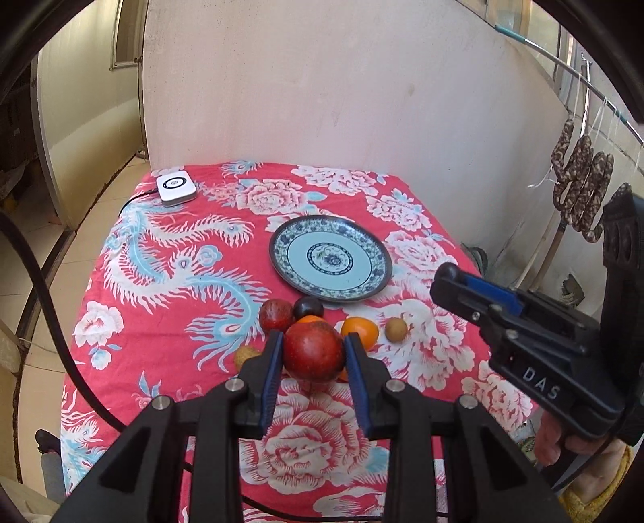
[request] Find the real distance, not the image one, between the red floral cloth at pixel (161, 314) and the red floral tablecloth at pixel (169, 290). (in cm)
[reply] 3.0 cm
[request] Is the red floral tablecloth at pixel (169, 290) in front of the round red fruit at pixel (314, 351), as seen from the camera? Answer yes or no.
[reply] no
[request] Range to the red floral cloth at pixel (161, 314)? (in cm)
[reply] 21.1 cm
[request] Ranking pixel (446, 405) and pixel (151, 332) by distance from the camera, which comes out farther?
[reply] pixel (151, 332)
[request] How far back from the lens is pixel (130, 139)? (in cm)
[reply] 149.9 cm
